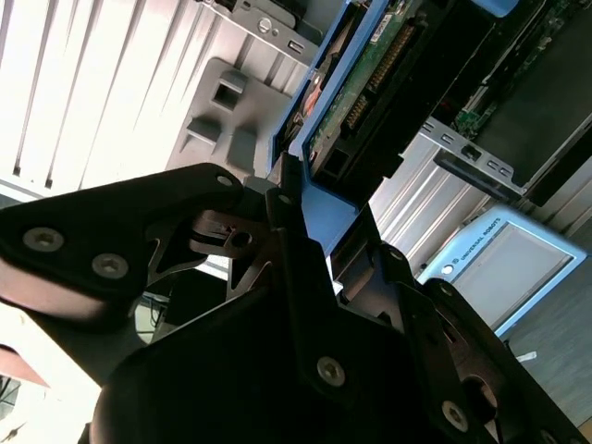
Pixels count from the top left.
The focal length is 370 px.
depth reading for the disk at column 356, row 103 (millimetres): 129
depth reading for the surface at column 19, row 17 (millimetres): 389
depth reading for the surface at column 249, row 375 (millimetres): 64
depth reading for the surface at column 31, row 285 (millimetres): 63
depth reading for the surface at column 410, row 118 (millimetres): 124
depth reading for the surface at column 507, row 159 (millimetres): 397
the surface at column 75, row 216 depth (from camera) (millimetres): 75
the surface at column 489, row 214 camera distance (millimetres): 506
